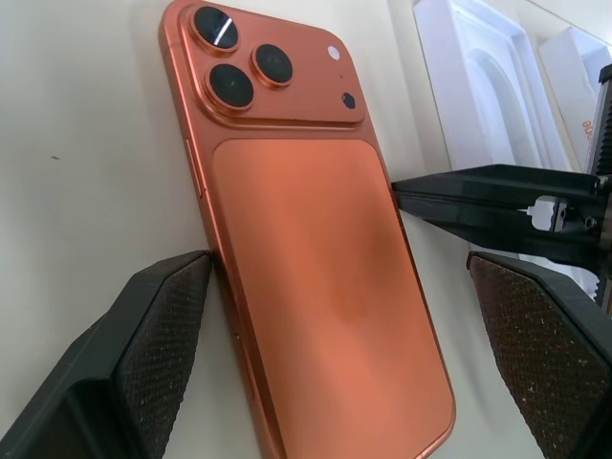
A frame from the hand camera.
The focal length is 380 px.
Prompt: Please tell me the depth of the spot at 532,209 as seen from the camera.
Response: Approx. 13.9 cm

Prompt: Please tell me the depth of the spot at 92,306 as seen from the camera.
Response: Approx. 8.2 cm

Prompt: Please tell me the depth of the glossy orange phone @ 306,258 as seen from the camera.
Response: Approx. 10.5 cm

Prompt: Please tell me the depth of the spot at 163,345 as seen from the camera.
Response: Approx. 6.9 cm

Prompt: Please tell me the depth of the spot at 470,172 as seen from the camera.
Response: Approx. 13.5 cm

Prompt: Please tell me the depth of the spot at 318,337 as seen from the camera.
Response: Approx. 10.1 cm

